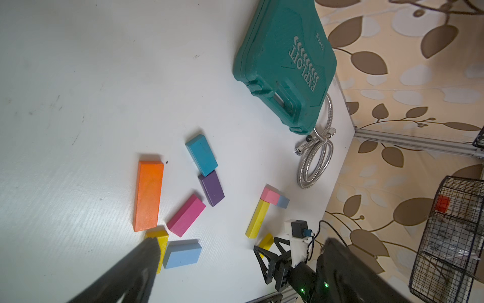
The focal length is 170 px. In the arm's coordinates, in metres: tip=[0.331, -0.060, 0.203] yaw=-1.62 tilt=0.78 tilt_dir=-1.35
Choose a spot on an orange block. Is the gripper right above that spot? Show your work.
Orange block: at (150, 168)
Going straight down, the gripper lands at: (148, 164)
Gap right in the picture ~ 0.001 m
Gap up in the picture ~ -0.006 m
Picture right, in the arm's axes = (cos(yaw), sin(yaw)) = (cos(-1.62), sin(-1.62)) = (-0.049, -0.999)
Picture up, in the arm's axes = (-sin(yaw), cos(yaw)) = (0.999, -0.049)
Move = gap right * picture right + gap up * picture up = 0.001 * (-0.049, -0.999) + (-0.006) * (0.999, -0.049) = (-0.006, -0.001) m
New position = tip + move = (0.331, -0.060) + (-0.006, -0.001) = (0.325, -0.061) m
Length of the move = sqrt((-0.006)**2 + (-0.001)**2) = 0.006 m
Lined up (within 0.02 m)? 0.006 < 0.02, so yes
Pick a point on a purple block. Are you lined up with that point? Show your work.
Purple block: at (210, 183)
Going straight down, the gripper lands at: (148, 164)
Gap right in the picture ~ 0.093 m
Gap up in the picture ~ -0.056 m
Picture right, in the arm's axes = (cos(yaw), sin(yaw)) = (cos(-1.62), sin(-1.62)) = (-0.049, -0.999)
Picture up, in the arm's axes = (-sin(yaw), cos(yaw)) = (0.999, -0.049)
Move = gap right * picture right + gap up * picture up = 0.093 * (-0.049, -0.999) + (-0.056) * (0.999, -0.049) = (-0.061, -0.090) m
New position = tip + move = (0.331, -0.060) + (-0.061, -0.090) = (0.270, -0.150) m
Length of the move = sqrt((-0.061)**2 + (-0.090)**2) = 0.109 m
Lined up (within 0.02 m)? 0.109 >= 0.02, so no
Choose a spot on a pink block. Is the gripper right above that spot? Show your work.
Pink block: at (189, 212)
Going straight down, the gripper lands at: (148, 164)
Gap right in the picture ~ 0.049 m
Gap up in the picture ~ -0.092 m
Picture right, in the arm's axes = (cos(yaw), sin(yaw)) = (cos(-1.62), sin(-1.62)) = (-0.049, -0.999)
Picture up, in the arm's axes = (-sin(yaw), cos(yaw)) = (0.999, -0.049)
Move = gap right * picture right + gap up * picture up = 0.049 * (-0.049, -0.999) + (-0.092) * (0.999, -0.049) = (-0.094, -0.044) m
New position = tip + move = (0.331, -0.060) + (-0.094, -0.044) = (0.237, -0.104) m
Length of the move = sqrt((-0.094)**2 + (-0.044)**2) = 0.104 m
Lined up (within 0.02 m)? 0.104 >= 0.02, so no
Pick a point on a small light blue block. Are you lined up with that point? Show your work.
Small light blue block: at (197, 145)
Going straight down, the gripper lands at: (148, 164)
Gap right in the picture ~ 0.071 m
Gap up in the picture ~ 0.011 m
Picture right, in the arm's axes = (cos(yaw), sin(yaw)) = (cos(-1.62), sin(-1.62)) = (-0.049, -0.999)
Picture up, in the arm's axes = (-sin(yaw), cos(yaw)) = (0.999, -0.049)
Move = gap right * picture right + gap up * picture up = 0.071 * (-0.049, -0.999) + 0.011 * (0.999, -0.049) = (0.008, -0.071) m
New position = tip + move = (0.331, -0.060) + (0.008, -0.071) = (0.339, -0.131) m
Length of the move = sqrt(0.008**2 + (-0.071)**2) = 0.071 m
Lined up (within 0.02 m)? 0.071 >= 0.02, so no
